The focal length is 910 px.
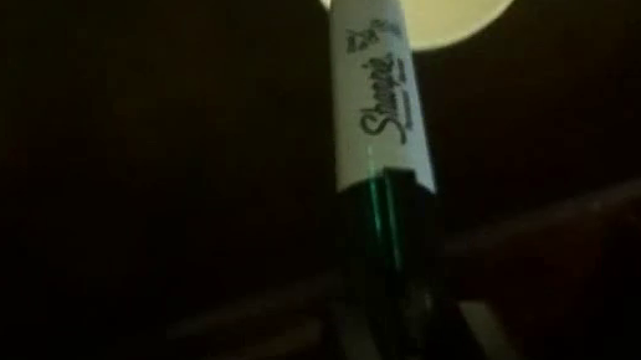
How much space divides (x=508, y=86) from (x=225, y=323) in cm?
20.6

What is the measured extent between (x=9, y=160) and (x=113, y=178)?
2.24 inches

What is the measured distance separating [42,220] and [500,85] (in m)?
0.26

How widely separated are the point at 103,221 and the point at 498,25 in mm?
234

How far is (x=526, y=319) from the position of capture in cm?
53.2

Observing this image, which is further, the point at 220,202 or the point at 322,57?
the point at 220,202

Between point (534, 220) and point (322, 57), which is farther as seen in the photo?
point (534, 220)

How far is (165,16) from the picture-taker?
1.487 feet

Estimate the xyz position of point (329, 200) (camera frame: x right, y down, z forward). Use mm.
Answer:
(5, 12, 500)

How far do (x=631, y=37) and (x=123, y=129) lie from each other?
259 millimetres

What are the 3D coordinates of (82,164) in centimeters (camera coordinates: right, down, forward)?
(-12.9, -0.8, 48.8)

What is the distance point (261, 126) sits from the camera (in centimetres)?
48.0

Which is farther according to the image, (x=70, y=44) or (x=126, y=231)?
(x=126, y=231)

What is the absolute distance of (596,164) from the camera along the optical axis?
19.48 inches

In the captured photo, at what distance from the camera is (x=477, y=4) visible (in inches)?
13.98

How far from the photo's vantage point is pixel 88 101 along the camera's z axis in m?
0.47

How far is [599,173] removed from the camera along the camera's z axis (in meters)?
0.50

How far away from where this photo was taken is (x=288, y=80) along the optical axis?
46.9 cm

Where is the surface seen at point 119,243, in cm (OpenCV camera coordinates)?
(-11.4, 3.6, 51.0)

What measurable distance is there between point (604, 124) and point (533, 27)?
67mm

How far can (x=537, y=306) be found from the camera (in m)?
0.53
